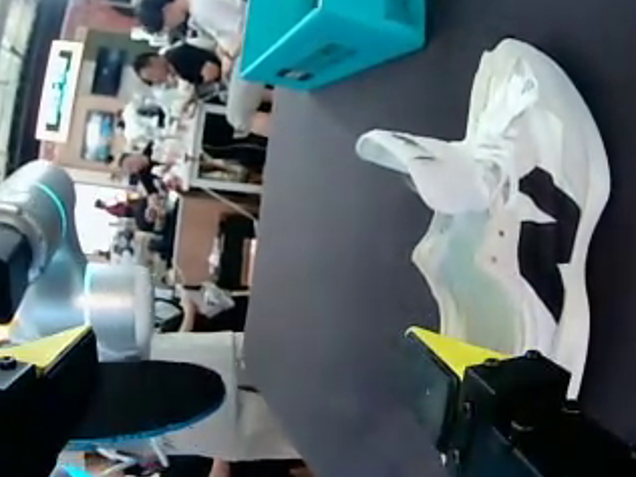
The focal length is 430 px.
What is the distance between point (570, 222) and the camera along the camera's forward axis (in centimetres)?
25.1

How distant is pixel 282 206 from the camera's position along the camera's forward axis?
2.864 feet

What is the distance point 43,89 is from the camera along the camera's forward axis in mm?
5147

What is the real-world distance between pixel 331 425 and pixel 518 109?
0.512m

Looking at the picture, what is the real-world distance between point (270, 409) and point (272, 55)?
67.5 cm

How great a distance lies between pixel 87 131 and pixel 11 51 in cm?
187.4

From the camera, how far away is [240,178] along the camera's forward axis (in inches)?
112.78

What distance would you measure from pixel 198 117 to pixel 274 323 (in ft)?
6.793

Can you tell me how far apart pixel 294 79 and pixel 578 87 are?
0.506m

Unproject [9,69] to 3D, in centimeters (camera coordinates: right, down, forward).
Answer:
(-466.2, -248.5, 481.0)

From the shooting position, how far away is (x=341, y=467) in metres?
0.555

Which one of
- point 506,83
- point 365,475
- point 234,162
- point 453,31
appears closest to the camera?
point 506,83

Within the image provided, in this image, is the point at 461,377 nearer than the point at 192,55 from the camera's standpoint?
Yes

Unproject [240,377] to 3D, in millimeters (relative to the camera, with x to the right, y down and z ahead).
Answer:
(-195, 375, 1078)

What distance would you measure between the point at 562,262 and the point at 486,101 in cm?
13.2

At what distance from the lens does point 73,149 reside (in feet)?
18.020

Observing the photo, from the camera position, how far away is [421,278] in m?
0.457

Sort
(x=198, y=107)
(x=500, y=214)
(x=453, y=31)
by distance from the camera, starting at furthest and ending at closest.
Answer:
(x=198, y=107), (x=453, y=31), (x=500, y=214)

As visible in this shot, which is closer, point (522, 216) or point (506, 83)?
point (522, 216)

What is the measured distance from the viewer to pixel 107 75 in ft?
17.636

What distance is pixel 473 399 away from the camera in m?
0.083

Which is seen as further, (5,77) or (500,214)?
(5,77)

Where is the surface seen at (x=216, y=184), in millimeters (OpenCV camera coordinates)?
(-654, -348, 2667)
